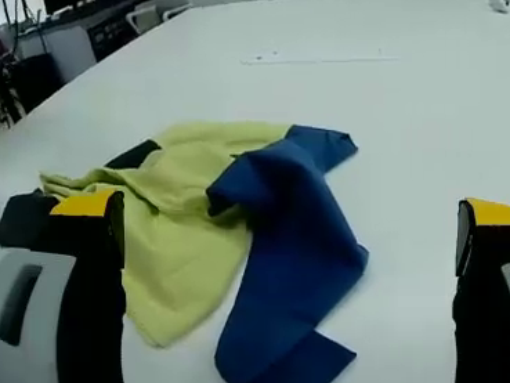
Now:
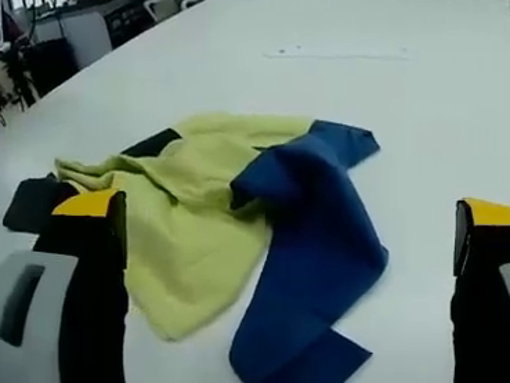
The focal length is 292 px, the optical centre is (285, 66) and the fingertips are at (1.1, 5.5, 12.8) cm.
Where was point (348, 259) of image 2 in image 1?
[327, 261]
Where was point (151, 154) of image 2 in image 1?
[132, 165]
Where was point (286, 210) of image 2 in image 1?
[262, 216]
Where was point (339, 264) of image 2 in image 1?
[318, 267]
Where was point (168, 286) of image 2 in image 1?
[151, 292]
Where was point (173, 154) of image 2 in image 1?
[153, 164]
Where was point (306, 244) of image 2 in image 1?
[283, 249]
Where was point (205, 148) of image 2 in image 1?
[183, 157]
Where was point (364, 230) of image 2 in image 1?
[341, 232]
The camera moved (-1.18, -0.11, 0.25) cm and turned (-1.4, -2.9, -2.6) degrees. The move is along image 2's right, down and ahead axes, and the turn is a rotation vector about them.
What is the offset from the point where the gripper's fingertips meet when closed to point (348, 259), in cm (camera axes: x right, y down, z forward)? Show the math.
Match in image 1: (327, 261)
Lens distortion: too large to triangulate
Depth: about 16.9 cm
Right of the camera: about 4.5 cm
Down from the camera: about 13.5 cm
Offset = (right, down, depth) - fingertips = (4.5, 13.5, 16.9) - (1.1, 5.5, 12.8) = (3.4, 8.0, 4.1) cm
Would closing now pinch that exact spot? no
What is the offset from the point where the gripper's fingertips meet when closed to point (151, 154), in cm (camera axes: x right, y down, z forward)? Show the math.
Match in image 1: (132, 165)
Lens distortion: too large to triangulate
Depth: about 27.3 cm
Right of the camera: about -14.0 cm
Down from the camera: about 9.2 cm
Offset = (right, down, depth) - fingertips = (-14.0, 9.2, 27.3) - (1.1, 5.5, 12.8) = (-15.1, 3.7, 14.5) cm
Would closing now pinch that exact spot? no
